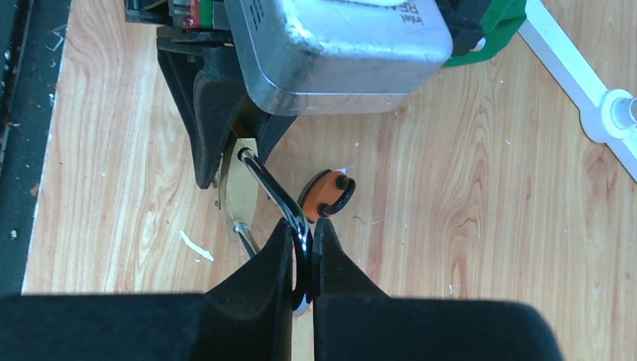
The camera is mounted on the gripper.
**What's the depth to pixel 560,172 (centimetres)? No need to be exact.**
About 43 cm from the camera.

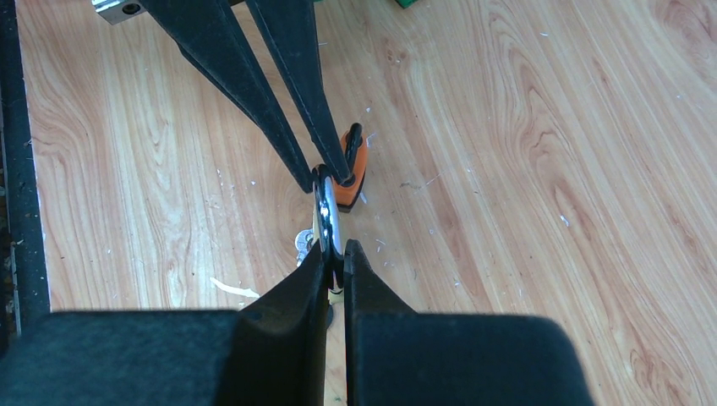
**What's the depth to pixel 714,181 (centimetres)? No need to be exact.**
About 29 cm from the camera.

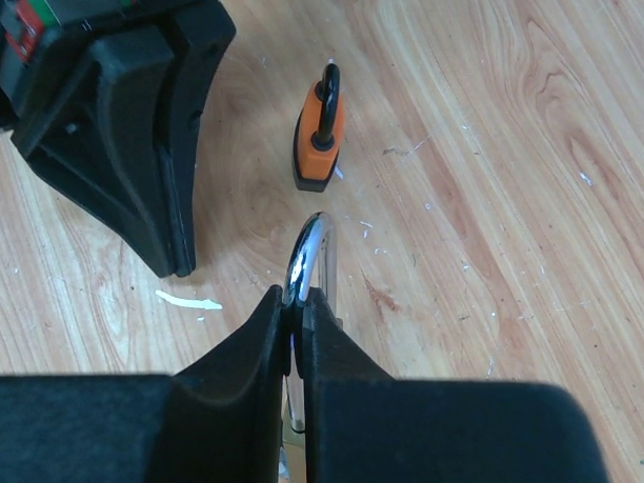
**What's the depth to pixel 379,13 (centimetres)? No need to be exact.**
About 28 cm from the camera.

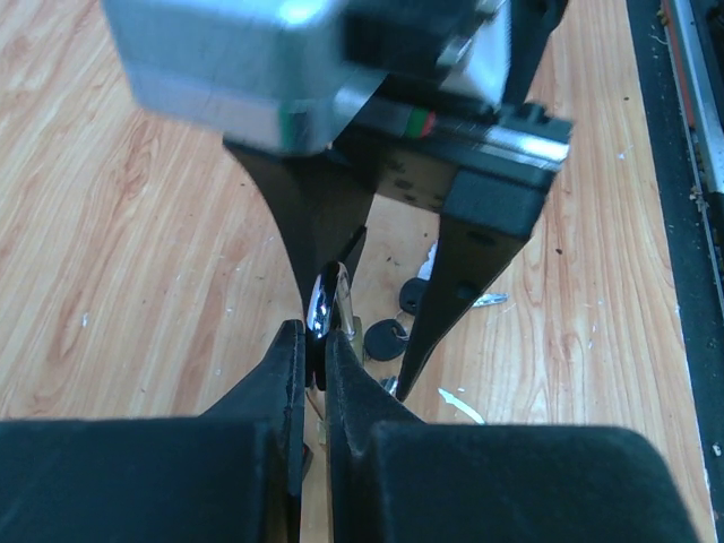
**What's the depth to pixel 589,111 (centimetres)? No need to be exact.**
About 36 cm from the camera.

